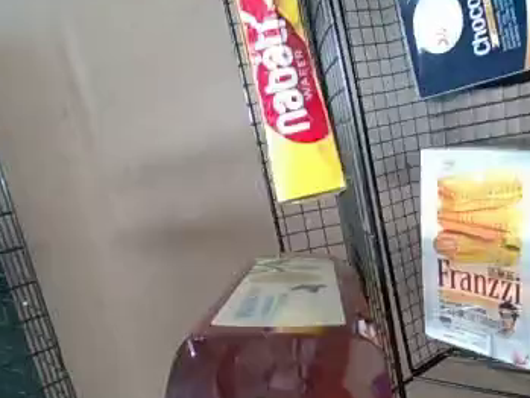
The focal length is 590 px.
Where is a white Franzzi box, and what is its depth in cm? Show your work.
Location: (491, 254)
Opposite edges: (492, 146), (492, 357)
Apparent span = 357 - 146 = 211 px
True span ≈ 15.7 cm
Distance = focal length · true span / apparent span = 590 · 15.7 / 211 = 43.9 cm
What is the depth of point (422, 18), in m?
0.396
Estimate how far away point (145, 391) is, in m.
1.114
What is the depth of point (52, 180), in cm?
113.4
